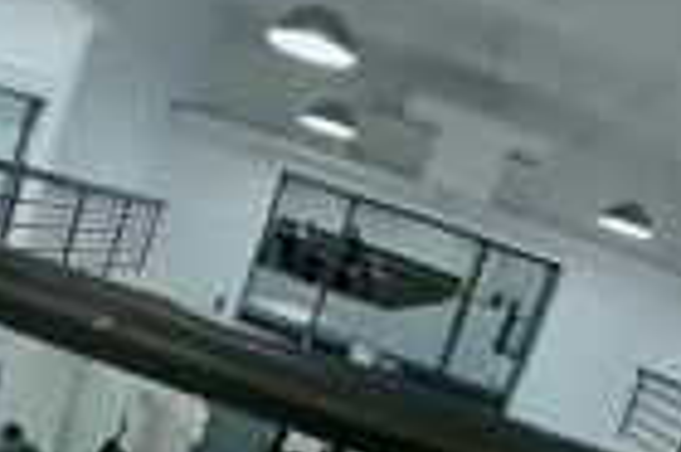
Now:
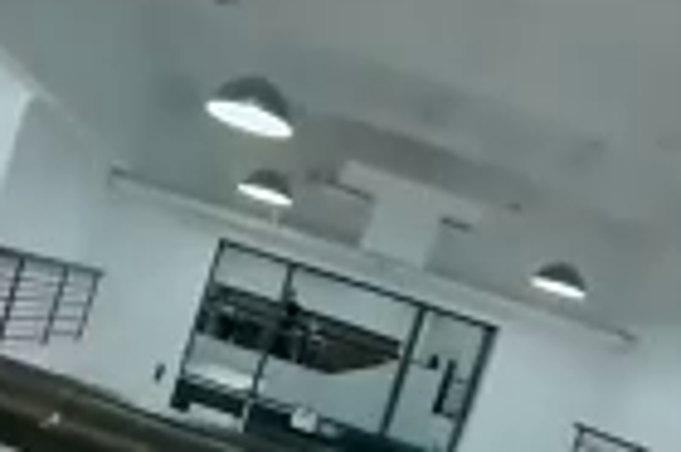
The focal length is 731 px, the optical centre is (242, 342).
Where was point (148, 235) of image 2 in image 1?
[209, 167]
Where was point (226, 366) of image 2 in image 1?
[285, 300]
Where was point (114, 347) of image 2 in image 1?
[176, 278]
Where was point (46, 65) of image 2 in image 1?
out of view
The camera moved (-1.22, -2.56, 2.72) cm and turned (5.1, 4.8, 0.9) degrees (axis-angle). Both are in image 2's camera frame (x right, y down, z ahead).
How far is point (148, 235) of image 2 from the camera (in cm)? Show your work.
Match in image 1: (209, 167)
Lens distortion: small
With the camera's turn undone = (209, 167) rotated by (-5.1, -4.8, -0.9) degrees = (146, 235)
Parallax in x = 146 − 148 = -2 px, too small to triangulate
Estimated depth ≈ 843.7 cm
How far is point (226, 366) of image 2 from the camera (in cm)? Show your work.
Match in image 1: (285, 300)
Lens distortion: small
With the camera's turn undone = (285, 300) rotated by (-5.1, -4.8, -0.9) degrees = (224, 365)
Parallax in x = 224 − 226 = -2 px, too small to triangulate
Estimated depth ≈ 865.5 cm
